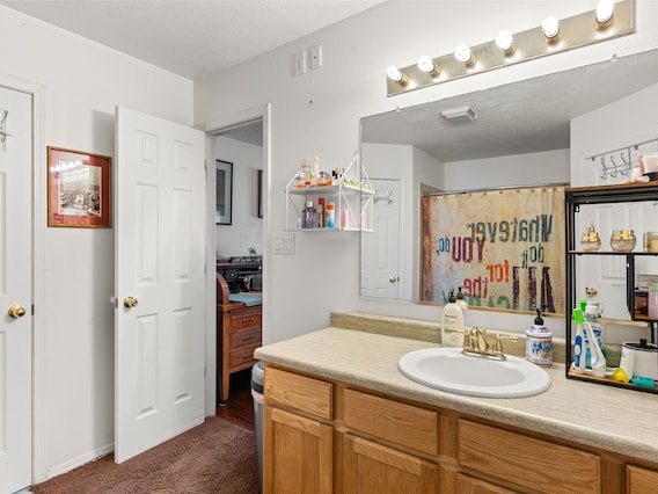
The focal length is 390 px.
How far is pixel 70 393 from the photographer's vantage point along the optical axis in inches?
87.7

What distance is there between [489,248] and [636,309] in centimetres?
56

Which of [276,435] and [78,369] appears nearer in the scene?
[276,435]

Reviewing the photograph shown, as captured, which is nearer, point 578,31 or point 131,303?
point 578,31

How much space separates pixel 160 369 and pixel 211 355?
0.47 m

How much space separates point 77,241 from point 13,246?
30 centimetres

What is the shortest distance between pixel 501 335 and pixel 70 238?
7.56ft

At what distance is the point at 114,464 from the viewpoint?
226 centimetres

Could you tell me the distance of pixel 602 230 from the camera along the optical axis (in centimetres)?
136

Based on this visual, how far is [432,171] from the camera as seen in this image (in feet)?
5.76

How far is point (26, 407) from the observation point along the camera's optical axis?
2054 millimetres

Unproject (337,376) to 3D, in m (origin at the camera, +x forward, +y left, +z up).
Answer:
(1.35, -0.03, -0.45)

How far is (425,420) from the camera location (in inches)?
46.3

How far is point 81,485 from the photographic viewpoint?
81.3 inches

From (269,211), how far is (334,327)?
827mm

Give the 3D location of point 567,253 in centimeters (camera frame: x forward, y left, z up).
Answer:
(129, -80, -2)

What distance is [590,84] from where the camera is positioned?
141 cm

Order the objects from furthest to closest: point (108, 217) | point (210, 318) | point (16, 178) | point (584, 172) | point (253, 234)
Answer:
point (253, 234), point (210, 318), point (108, 217), point (16, 178), point (584, 172)

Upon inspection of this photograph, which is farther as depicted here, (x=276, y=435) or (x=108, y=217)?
(x=108, y=217)

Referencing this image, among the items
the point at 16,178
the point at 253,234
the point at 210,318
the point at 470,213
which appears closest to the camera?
the point at 470,213

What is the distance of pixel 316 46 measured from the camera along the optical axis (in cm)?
217

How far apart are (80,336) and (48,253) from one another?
0.52 metres

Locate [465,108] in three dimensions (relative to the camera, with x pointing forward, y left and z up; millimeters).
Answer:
(1670, -590, 599)
